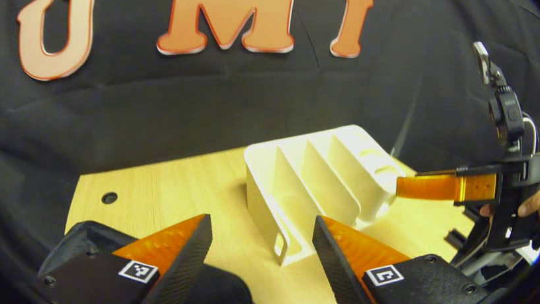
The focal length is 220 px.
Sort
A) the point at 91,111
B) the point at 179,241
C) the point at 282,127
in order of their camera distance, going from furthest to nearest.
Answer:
the point at 282,127 > the point at 91,111 > the point at 179,241

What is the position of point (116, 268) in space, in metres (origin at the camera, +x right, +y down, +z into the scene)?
(-0.063, 0.057, 0.058)

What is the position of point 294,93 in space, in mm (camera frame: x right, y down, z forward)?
(74, -195, 599)

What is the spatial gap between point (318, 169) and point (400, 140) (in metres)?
0.642

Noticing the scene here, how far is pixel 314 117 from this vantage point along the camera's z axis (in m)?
0.696

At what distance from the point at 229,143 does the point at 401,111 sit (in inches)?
26.12

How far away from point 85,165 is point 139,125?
255mm

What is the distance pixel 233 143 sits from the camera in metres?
0.636

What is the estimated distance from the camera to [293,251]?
36.7cm

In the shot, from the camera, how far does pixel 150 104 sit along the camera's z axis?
1.472 ft

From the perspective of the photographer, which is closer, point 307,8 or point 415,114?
point 307,8

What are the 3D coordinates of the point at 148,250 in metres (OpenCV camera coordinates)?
(-0.062, 0.060, 0.086)

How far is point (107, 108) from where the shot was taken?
0.401 m

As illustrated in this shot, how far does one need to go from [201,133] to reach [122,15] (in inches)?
16.09

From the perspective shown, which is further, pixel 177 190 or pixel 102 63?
pixel 177 190

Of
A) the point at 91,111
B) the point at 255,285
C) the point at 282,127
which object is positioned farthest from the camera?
the point at 282,127

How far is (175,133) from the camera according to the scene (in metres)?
0.535

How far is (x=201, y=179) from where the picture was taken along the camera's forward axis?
0.539 m

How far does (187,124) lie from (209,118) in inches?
2.46

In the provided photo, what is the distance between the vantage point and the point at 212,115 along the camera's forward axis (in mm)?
543

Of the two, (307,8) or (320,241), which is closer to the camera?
(320,241)

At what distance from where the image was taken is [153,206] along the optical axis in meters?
0.436

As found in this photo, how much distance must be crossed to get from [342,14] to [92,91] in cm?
70.9
